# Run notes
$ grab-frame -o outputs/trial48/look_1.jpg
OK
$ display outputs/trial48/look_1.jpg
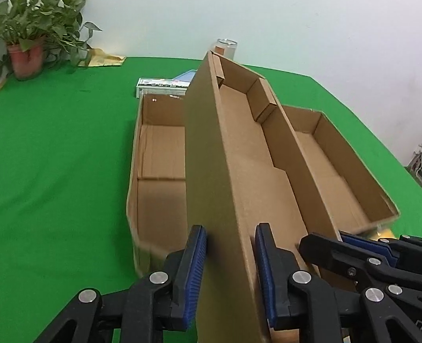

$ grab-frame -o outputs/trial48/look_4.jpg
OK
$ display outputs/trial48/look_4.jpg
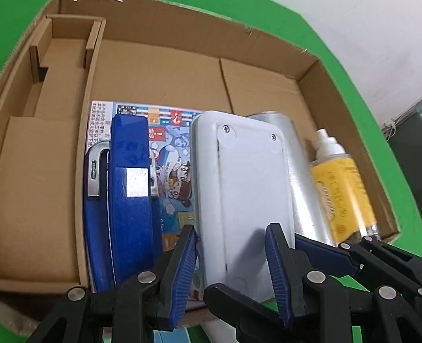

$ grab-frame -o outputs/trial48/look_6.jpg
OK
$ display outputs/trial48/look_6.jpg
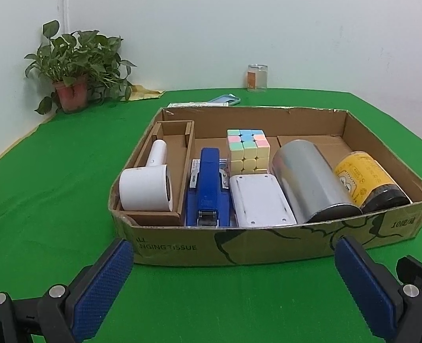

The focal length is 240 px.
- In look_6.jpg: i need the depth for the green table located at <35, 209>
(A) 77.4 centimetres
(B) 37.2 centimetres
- B
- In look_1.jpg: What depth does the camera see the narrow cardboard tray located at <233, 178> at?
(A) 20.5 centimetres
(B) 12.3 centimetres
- B
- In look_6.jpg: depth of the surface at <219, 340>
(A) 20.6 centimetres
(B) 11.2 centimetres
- A
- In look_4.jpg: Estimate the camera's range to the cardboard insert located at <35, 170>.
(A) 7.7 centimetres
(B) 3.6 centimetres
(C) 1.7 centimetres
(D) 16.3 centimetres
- D
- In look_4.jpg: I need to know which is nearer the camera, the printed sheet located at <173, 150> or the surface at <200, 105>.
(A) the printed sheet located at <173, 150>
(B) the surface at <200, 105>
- A
